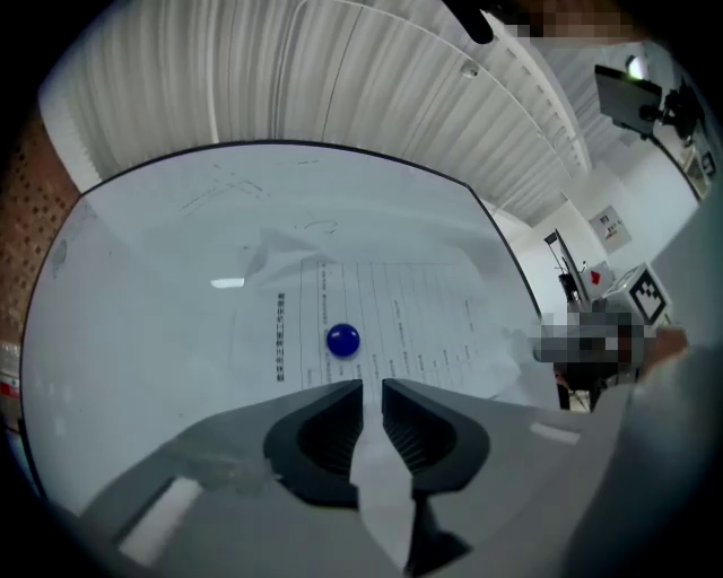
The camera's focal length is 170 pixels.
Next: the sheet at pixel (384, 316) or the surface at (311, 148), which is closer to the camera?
the sheet at pixel (384, 316)
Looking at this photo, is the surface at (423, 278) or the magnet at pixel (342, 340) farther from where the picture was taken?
the surface at (423, 278)
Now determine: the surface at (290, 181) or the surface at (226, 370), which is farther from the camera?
the surface at (290, 181)
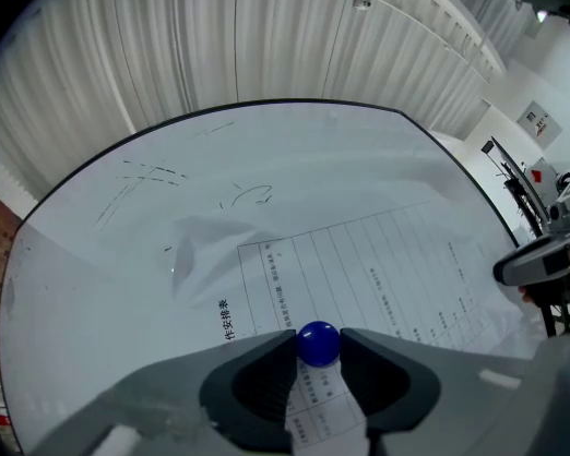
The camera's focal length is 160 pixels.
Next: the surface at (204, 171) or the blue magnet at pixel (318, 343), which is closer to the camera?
the blue magnet at pixel (318, 343)
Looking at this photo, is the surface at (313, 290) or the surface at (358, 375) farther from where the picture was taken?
the surface at (313, 290)
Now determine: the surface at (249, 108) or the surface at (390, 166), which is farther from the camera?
the surface at (249, 108)
